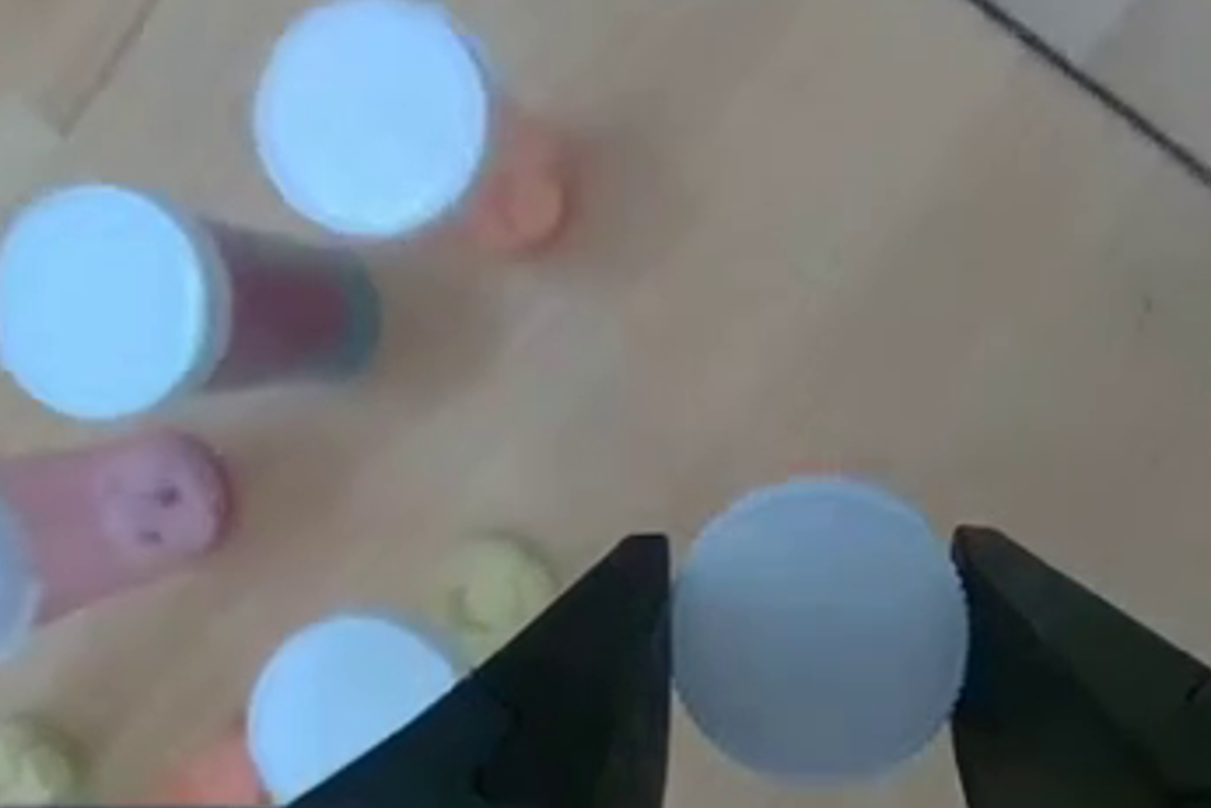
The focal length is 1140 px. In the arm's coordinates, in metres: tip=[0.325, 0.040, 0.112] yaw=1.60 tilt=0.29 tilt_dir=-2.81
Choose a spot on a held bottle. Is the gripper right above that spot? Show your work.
Held bottle: pixel (820, 627)
Spot straight below the gripper: (792, 582)
Error right in the picture ~ 0.002 m
Error up in the picture ~ 0.000 m
Picture right, in the arm's axes = (cos(yaw), sin(yaw)) = (cos(1.60), sin(1.60)) = (-0.029, 1.000)
Picture up, in the arm's axes = (-sin(yaw), cos(yaw)) = (-1.000, -0.029)
Move = error right * picture right + error up * picture up = 0.002 * (-0.029, 1.000) + 0.000 * (-1.000, -0.029) = (0.000, 0.002) m
Target = tip + move = (0.325, 0.040) + (0.000, 0.002) = (0.325, 0.042) m
Distance to move = sqrt(0.000**2 + 0.002**2) = 0.002 m
Lined up (within 0.02 m)? 0.002 < 0.02, so yes
